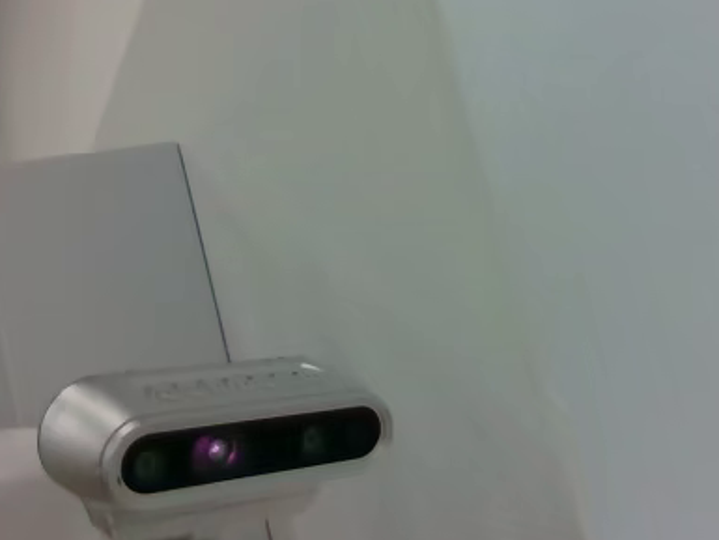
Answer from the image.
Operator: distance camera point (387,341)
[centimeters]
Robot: 106.9 cm
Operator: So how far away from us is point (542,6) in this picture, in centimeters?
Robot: 75.1 cm
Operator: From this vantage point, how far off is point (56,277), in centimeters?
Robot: 146.0 cm
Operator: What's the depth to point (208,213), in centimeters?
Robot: 156.5 cm
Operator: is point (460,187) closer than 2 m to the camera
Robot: Yes
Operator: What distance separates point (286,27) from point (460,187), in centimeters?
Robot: 39.9 cm
